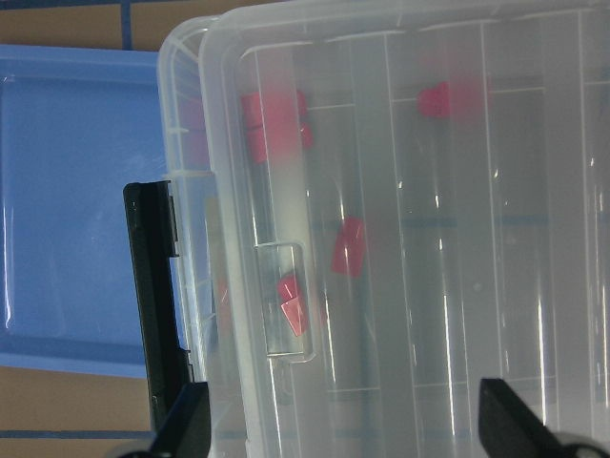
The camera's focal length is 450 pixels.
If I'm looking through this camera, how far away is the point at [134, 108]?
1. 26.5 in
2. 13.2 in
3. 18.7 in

3. 18.7 in

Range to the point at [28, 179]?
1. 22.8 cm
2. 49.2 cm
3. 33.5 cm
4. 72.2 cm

2. 49.2 cm

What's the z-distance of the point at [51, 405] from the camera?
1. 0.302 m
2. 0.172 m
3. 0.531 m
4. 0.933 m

3. 0.531 m

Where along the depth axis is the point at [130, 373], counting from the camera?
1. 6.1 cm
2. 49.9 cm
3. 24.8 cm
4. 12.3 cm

2. 49.9 cm

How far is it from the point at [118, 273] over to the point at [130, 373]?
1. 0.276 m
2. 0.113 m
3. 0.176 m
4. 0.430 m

2. 0.113 m

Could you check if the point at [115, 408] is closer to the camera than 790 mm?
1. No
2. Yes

2. Yes

